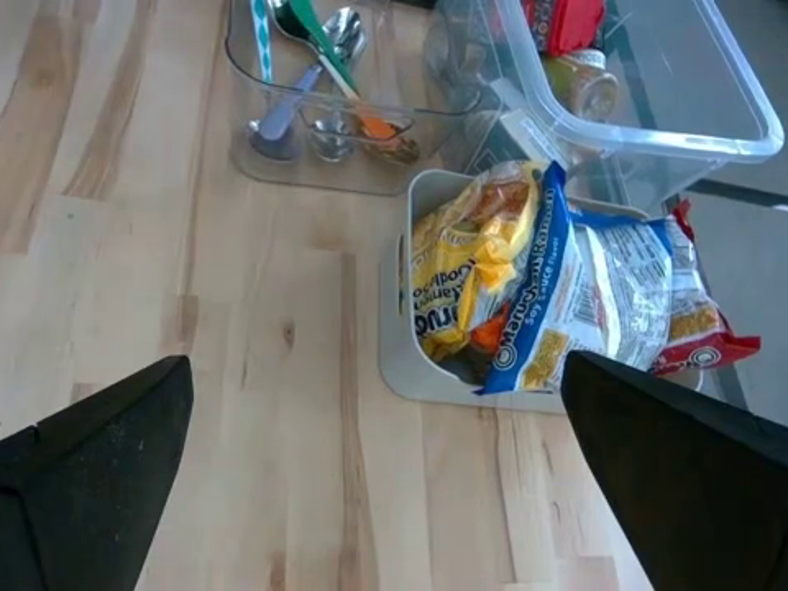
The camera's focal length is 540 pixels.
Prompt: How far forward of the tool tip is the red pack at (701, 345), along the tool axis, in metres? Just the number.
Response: 0.190

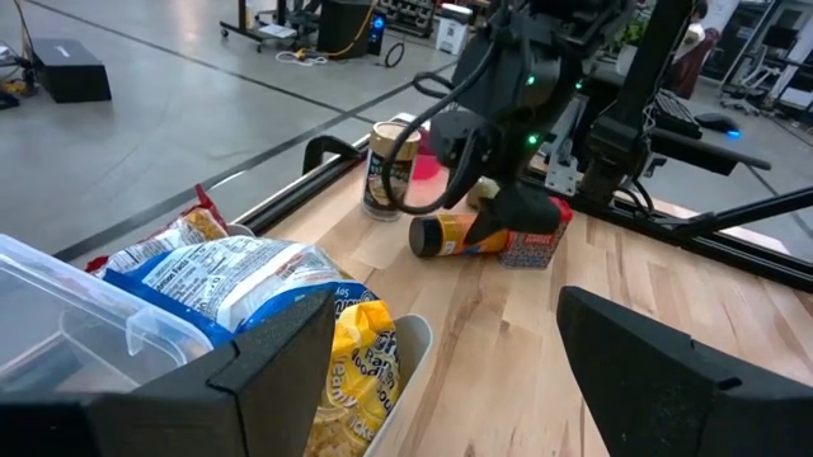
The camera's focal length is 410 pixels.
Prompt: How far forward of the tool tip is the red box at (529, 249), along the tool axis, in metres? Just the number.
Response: 0.355

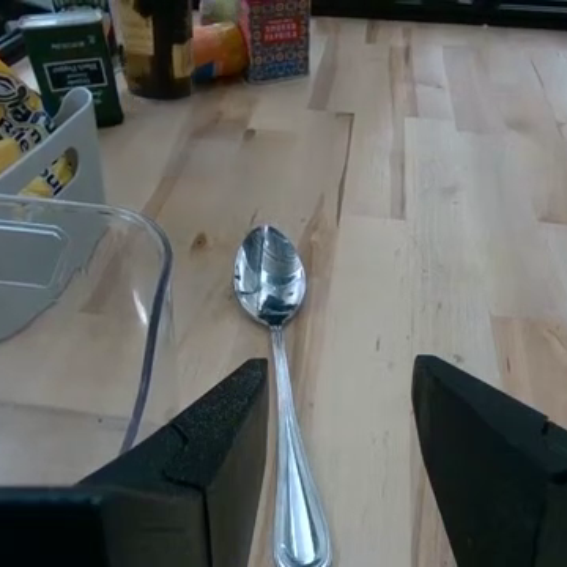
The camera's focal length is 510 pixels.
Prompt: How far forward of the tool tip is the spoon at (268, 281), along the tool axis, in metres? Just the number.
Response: 0.157

